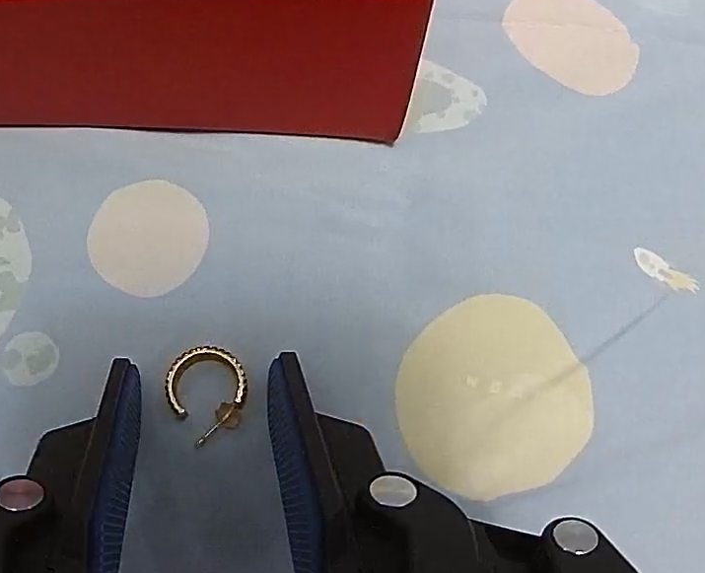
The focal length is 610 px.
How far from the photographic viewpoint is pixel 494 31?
17.6 centimetres

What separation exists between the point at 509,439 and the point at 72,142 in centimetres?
13.1

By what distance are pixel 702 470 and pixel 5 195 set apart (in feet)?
0.629

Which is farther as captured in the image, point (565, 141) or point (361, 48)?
point (565, 141)

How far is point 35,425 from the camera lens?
0.391 feet

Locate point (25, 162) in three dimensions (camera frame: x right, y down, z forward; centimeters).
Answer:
(-8.6, -3.3, 14.3)

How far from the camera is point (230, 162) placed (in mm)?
148

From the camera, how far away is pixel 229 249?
5.51 inches

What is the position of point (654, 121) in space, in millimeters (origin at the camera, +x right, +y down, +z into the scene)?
(96, -47, 169)

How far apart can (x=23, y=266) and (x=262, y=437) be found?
0.233 feet

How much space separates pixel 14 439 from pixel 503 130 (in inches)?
5.69

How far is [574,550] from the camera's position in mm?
76

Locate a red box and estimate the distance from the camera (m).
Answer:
[63,69], 0.125 m

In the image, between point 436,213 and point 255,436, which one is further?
point 436,213

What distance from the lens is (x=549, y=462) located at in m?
0.128

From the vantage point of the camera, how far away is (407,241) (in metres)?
0.145

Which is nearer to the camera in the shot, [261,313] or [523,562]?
[523,562]

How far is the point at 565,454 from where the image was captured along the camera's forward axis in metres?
0.129
